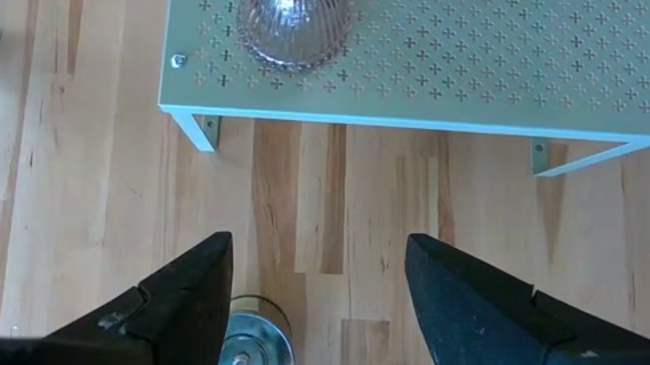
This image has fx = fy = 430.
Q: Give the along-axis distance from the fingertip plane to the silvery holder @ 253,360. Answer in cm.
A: 15.1cm in the pointing direction.
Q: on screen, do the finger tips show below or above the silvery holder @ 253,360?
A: The finger tips appear above the silvery holder @ 253,360 in the camera image.
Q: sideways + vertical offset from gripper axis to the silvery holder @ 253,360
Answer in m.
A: Go 0.032m left and 0.167m down.
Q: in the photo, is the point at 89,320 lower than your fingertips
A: Yes.
